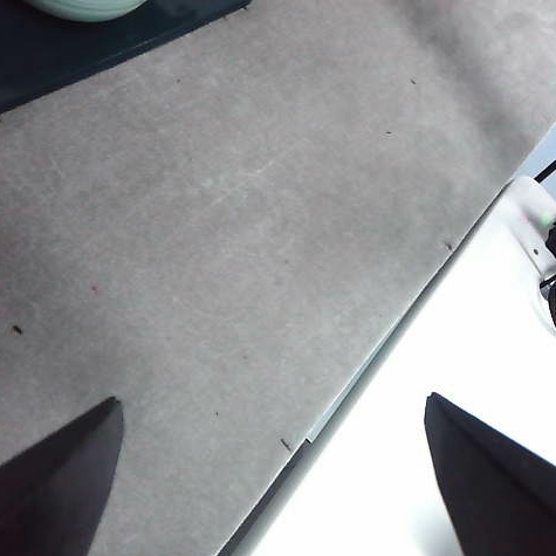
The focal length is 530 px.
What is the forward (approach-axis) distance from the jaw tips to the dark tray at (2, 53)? ~9.1 inches.
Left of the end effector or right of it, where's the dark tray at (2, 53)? Left.
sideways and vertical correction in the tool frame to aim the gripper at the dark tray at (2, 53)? Left: 6.3 inches, then up: 3.4 inches.
